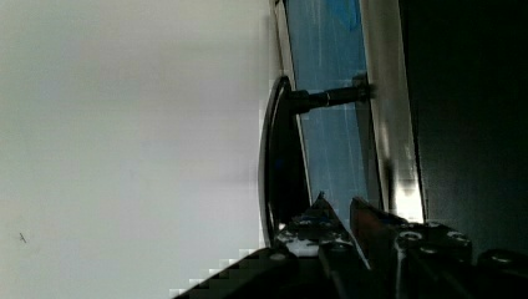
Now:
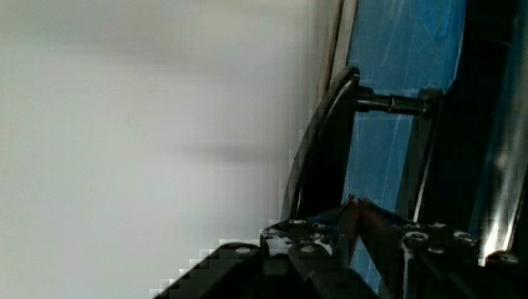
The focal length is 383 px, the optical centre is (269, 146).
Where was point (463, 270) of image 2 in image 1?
on the gripper
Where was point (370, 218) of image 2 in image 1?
on the gripper
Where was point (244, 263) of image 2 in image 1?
on the gripper
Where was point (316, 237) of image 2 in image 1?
on the gripper
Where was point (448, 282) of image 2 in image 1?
on the gripper
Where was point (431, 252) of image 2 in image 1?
on the gripper
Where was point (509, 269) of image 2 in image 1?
on the gripper
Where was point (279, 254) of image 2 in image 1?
on the gripper
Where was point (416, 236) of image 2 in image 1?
on the gripper
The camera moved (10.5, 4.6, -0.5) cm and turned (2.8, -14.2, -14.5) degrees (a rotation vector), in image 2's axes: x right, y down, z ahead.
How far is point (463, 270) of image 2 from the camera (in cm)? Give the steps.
Same point in image 1: it moves with the camera, so can't triangulate
Depth ≈ 9.4 cm
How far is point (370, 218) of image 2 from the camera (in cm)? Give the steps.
Same point in image 1: it moves with the camera, so can't triangulate
Depth ≈ 15.3 cm
